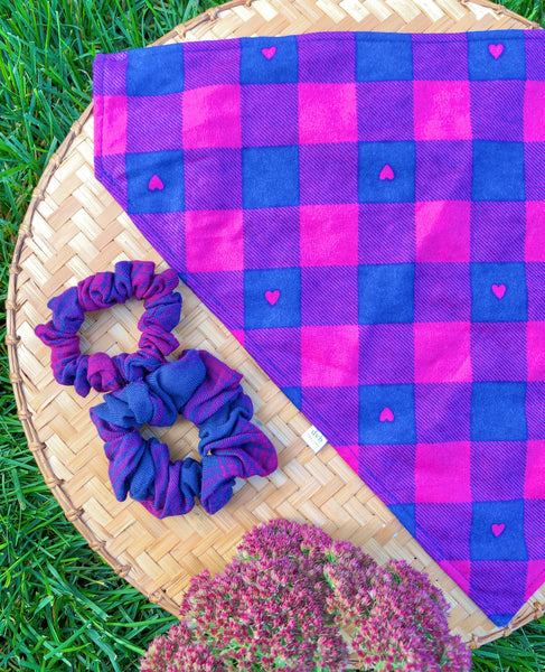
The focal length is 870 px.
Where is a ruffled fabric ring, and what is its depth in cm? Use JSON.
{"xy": [213, 421], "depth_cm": 56.5}
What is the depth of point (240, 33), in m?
0.60
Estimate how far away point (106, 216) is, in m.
0.59
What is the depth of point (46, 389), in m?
0.59
